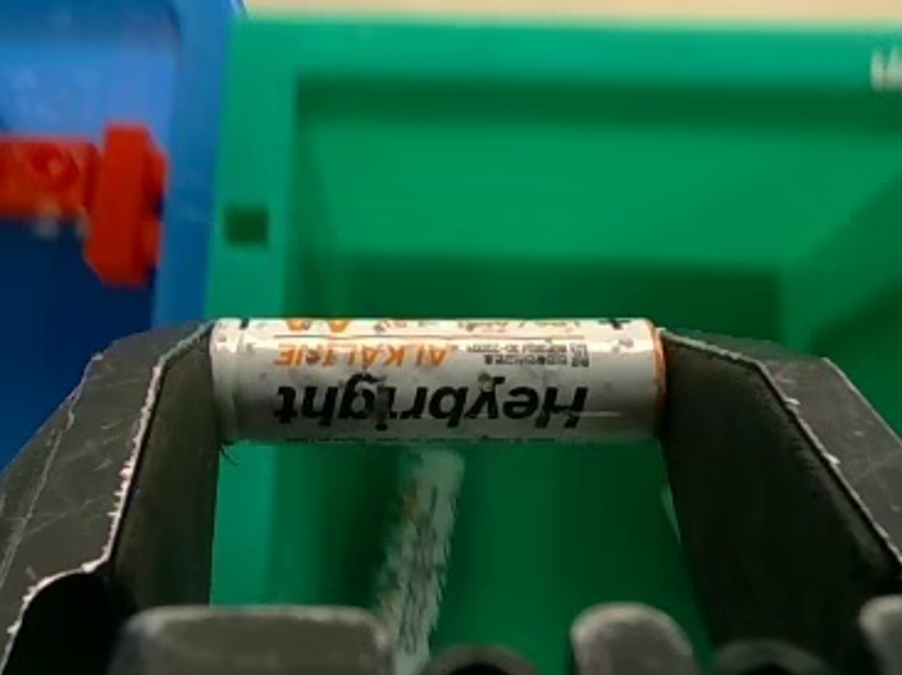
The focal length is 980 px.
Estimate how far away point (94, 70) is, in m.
0.19
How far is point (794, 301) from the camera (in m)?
0.19
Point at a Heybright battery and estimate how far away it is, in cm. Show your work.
Pixel: (439, 380)
Endpoints: (213, 380), (664, 380)
Size in the image = 664 - 213 = 451 px
Real size ≈ 4.6 cm
Depth = focal length * real size / size in the image = 980 * 4.6 / 451 = 10.0 cm
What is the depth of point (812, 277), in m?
0.19
